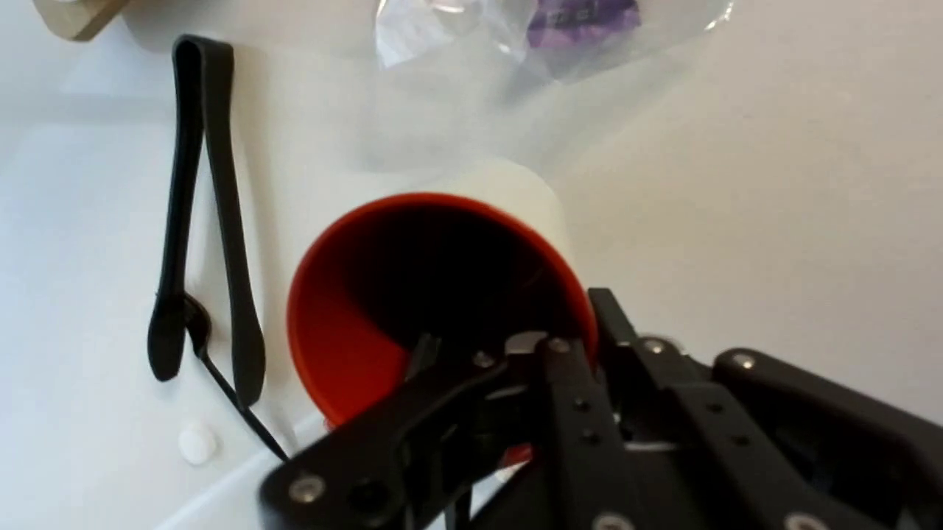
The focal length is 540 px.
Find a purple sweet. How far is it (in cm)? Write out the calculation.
Position in the image: (568, 26)
Opposite edges: (530, 23), (639, 23)
Span in pixels = 639 - 530 = 109 px
Physical span ≈ 4.7 cm
Distance from the camera = focal length · physical span / span in pixels = 540 · 4.7 / 109 = 23.3 cm
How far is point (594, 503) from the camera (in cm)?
7.3
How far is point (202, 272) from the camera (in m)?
0.37
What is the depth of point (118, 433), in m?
0.44
